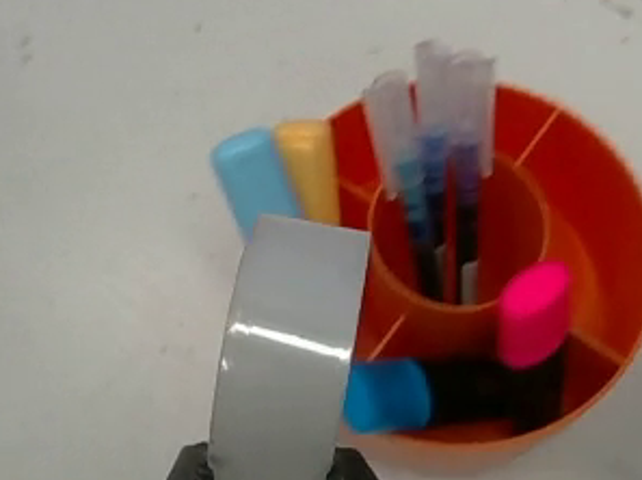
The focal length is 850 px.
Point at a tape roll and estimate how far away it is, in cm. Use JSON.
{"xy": [301, 277], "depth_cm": 13.3}
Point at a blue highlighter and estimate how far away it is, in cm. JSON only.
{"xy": [249, 167], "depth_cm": 29.4}
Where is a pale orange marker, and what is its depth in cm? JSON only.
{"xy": [305, 141], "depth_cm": 30.7}
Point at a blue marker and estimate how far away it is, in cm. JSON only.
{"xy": [388, 94], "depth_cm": 27.4}
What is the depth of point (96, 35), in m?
0.473
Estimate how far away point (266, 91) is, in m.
0.451
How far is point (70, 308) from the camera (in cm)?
42.8
